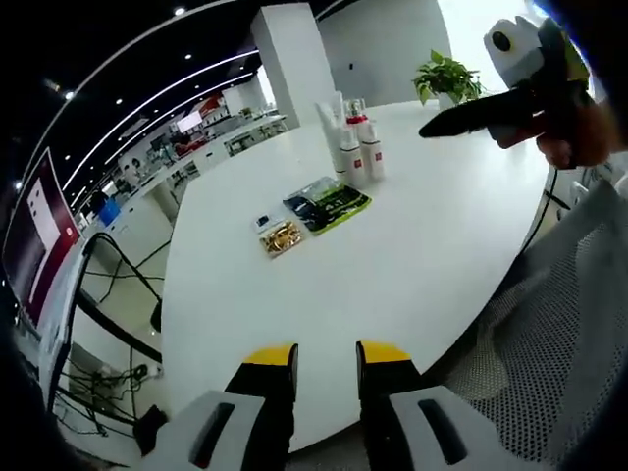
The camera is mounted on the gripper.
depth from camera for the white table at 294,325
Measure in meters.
0.203

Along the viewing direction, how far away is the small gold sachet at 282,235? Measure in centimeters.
31.6

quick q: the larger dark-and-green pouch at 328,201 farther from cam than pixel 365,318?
yes

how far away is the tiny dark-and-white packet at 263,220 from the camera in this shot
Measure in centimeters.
36.5

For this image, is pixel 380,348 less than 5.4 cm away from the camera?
no

